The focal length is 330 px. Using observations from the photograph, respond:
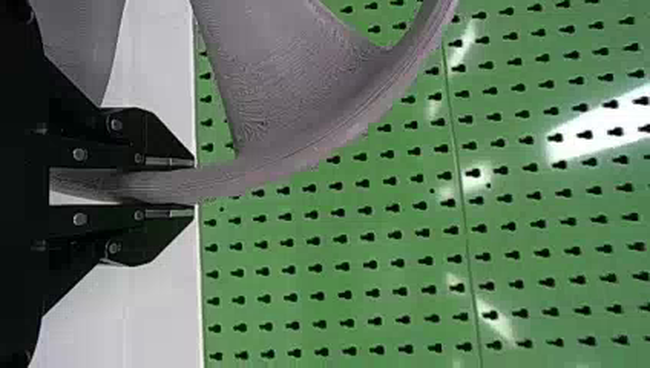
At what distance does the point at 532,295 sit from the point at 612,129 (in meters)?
0.328

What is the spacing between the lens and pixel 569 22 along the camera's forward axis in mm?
605

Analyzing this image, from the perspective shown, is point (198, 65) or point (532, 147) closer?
point (532, 147)

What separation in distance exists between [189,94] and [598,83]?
768 millimetres

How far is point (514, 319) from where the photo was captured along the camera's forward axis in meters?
0.567

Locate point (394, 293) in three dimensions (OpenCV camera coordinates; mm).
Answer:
(123, 192, 596)

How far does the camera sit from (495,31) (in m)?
0.618

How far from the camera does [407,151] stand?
0.616 m

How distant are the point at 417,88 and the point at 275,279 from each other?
0.449 m

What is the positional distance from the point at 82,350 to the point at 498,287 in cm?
61.3

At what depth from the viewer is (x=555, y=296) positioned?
0.564 metres

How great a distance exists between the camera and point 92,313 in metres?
0.386

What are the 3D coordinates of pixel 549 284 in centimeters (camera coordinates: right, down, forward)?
(39.1, 17.1, 57.5)

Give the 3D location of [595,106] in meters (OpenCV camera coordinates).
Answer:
(0.484, -0.145, 0.589)

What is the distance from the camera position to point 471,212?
1.946 ft

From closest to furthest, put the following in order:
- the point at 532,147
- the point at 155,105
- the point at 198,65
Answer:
1. the point at 155,105
2. the point at 532,147
3. the point at 198,65

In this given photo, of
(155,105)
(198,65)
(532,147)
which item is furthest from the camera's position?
(198,65)

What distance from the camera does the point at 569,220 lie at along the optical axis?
1.906 feet

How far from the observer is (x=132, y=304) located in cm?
45.0

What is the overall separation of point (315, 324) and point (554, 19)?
719 millimetres

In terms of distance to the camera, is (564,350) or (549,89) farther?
(549,89)

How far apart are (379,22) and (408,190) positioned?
33.5cm
